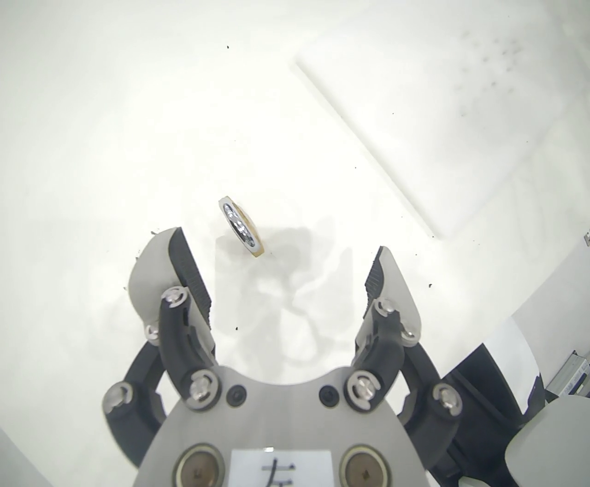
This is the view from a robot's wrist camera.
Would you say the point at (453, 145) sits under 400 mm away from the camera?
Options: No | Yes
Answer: Yes
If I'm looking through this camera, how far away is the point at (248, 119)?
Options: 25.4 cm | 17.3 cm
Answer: 17.3 cm
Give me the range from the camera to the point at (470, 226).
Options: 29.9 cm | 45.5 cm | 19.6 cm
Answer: 19.6 cm
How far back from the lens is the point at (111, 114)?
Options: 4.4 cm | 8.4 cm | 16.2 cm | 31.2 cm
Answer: 16.2 cm
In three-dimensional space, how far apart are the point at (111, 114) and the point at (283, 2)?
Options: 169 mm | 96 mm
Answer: 169 mm
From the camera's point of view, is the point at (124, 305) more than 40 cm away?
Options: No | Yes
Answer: No
